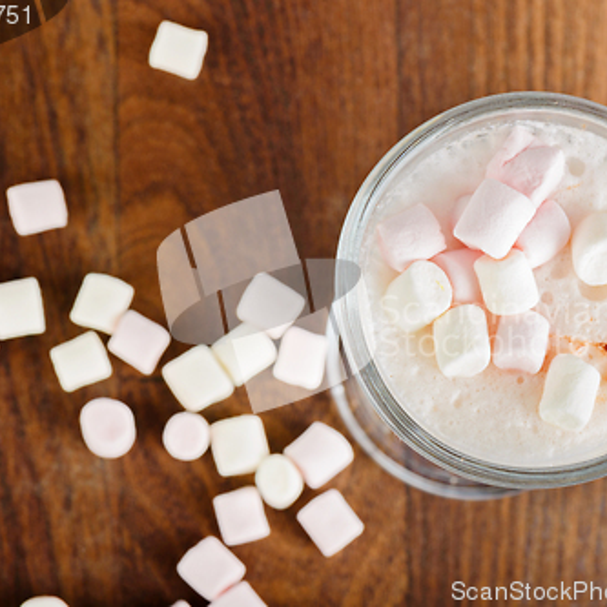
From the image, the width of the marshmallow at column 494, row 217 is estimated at 1.2 cm.
